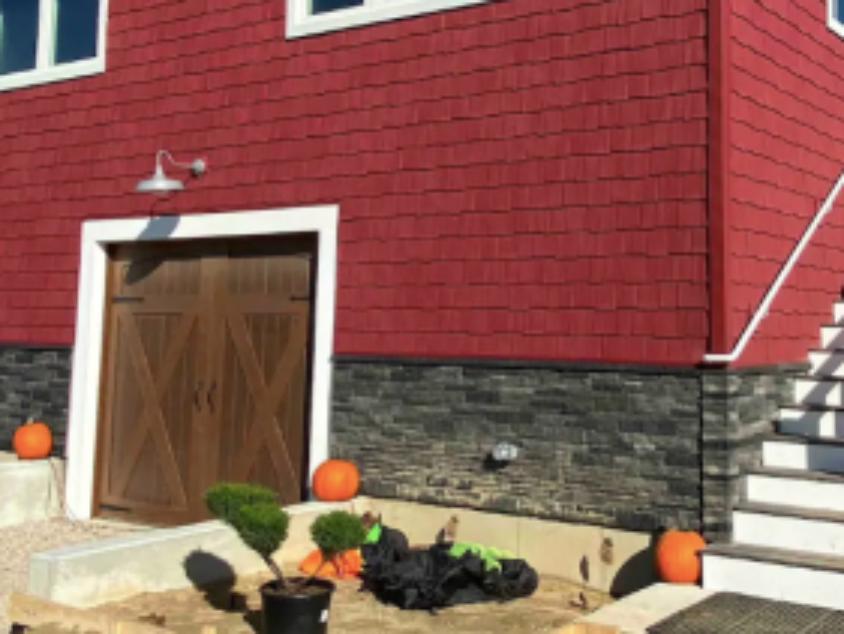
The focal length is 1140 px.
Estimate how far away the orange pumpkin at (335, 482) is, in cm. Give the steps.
Opposite edges: (311, 480), (360, 480)
True size ≈ 31.9 cm
Size in the image = 360 − 311 = 49 px
Depth = focal length × true size / size in the image = 1140 × 31.9 / 49 = 742.2 cm
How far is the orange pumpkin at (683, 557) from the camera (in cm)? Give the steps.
Opposite edges: (679, 529), (679, 584)
True size ≈ 27.9 cm
Size in the image = 584 − 529 = 55 px
Depth = focal length × true size / size in the image = 1140 × 27.9 / 55 = 578.3 cm
